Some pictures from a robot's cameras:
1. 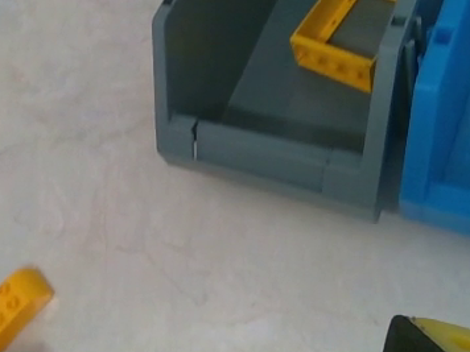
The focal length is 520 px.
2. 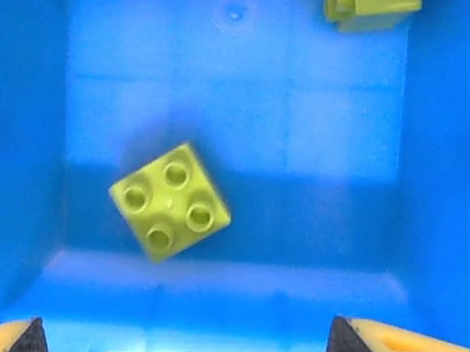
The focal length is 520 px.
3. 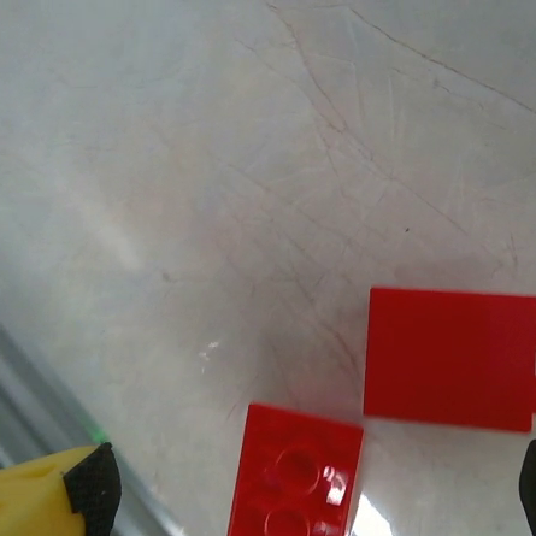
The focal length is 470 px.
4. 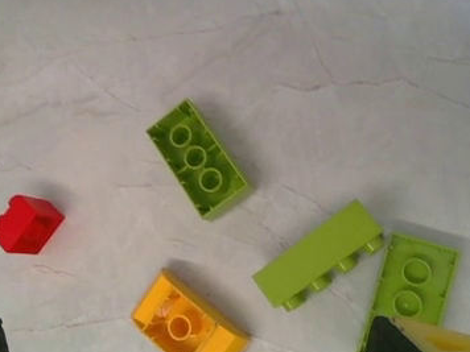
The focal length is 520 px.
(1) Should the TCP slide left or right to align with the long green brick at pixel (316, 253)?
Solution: right
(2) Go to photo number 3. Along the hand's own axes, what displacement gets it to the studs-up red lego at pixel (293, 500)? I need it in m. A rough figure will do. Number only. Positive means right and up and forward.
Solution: -0.01, -0.03, +0.02
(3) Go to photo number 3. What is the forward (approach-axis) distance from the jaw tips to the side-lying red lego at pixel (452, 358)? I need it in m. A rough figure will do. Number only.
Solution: 0.02
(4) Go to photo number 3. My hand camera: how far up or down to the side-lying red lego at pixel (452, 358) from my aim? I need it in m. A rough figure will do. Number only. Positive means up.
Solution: +0.01
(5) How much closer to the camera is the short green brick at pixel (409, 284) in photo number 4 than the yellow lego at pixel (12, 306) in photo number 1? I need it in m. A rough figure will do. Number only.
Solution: 0.14
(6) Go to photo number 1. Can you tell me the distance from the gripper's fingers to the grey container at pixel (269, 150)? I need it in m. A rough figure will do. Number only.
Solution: 0.23
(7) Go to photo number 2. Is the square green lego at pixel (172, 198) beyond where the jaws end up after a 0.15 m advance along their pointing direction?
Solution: Nope.
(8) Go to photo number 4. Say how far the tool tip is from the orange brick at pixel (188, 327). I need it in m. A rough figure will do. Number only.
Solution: 0.20
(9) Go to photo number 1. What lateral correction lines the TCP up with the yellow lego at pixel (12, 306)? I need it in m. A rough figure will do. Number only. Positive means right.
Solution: -0.13
